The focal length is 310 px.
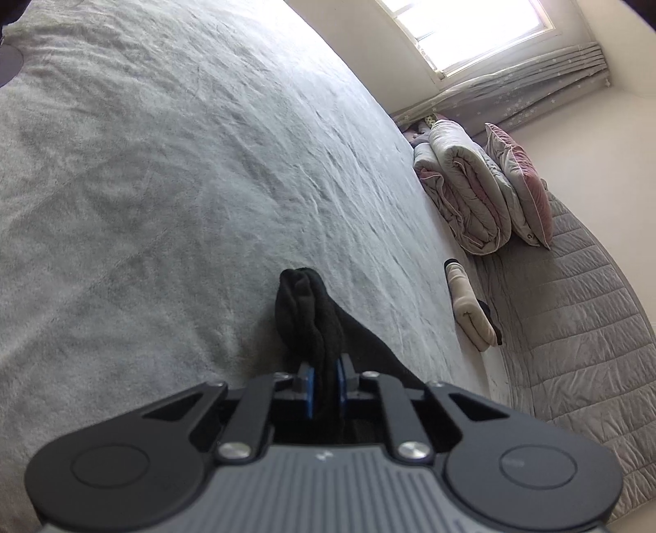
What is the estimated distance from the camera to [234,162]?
0.227 metres

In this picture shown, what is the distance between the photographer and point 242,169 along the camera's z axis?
233 mm

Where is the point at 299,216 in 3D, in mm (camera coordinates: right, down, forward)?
(-21, -66, 273)

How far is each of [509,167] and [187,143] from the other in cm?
132.5

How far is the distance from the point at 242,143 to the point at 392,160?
25.92 inches

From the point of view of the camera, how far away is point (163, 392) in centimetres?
11.7

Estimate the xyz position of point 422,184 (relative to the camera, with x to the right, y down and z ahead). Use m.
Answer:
(0.372, -0.391, 1.065)

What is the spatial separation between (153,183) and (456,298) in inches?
24.97

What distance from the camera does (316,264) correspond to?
26.4 centimetres

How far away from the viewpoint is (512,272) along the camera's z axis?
1139 mm

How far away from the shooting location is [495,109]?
6.286 feet

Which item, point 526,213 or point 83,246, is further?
point 526,213

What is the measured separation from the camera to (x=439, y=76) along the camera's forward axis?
6.292ft

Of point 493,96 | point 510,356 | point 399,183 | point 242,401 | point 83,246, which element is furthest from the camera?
point 493,96

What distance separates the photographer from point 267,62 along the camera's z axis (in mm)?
392

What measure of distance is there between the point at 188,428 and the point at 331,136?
489 mm

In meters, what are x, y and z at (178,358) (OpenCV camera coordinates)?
(-0.068, 0.033, 0.131)

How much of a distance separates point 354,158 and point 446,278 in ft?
1.197

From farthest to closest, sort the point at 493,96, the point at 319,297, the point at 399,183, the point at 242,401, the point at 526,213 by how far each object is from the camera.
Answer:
the point at 493,96
the point at 526,213
the point at 399,183
the point at 319,297
the point at 242,401

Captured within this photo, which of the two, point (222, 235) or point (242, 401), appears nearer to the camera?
point (242, 401)

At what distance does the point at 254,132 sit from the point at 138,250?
0.634 ft

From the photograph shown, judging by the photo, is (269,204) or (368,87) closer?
(269,204)

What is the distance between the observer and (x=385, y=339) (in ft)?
1.028
